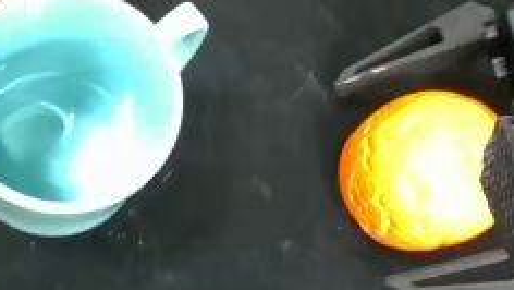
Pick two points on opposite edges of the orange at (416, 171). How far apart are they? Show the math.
Physical size: about 6.8 cm
Edges: (413, 250), (420, 93)
Size in the image = sqrt((420 - 413)^2 + (250 - 93)^2) = 157 px
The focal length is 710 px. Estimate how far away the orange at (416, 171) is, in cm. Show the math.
Depth = focal length * physical size / size in the image = 710 * 6.8 / 157 = 30.8 cm
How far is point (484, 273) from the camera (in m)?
0.300
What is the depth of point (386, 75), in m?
0.331
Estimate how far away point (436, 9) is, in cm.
38.7
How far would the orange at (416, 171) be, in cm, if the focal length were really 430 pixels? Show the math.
Depth = focal length * physical size / size in the image = 430 * 6.8 / 157 = 18.6 cm
